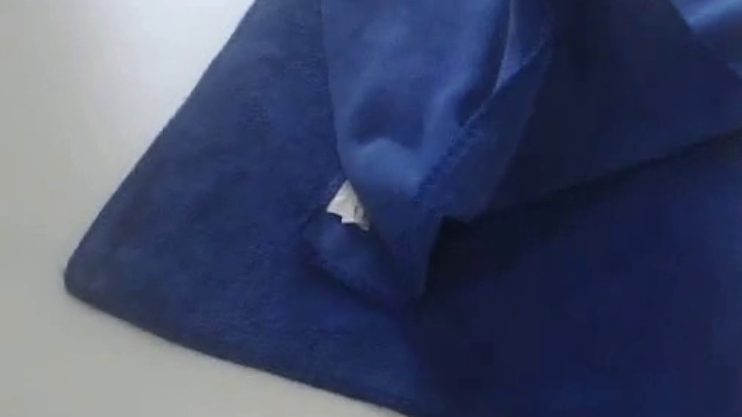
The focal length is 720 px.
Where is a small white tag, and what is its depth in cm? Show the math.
Pixel: (346, 206)
Edge pixels: (334, 194), (368, 218)
Span in pixels = √((368 − 334)² + (218 − 194)²) = 42 px
Physical span ≈ 1.9 cm
Distance from the camera = focal length × physical span / span in pixels = 720 × 1.9 / 42 = 32.6 cm
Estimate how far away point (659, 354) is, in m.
0.311
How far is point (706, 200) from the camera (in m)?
0.361
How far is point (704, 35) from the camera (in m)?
0.407
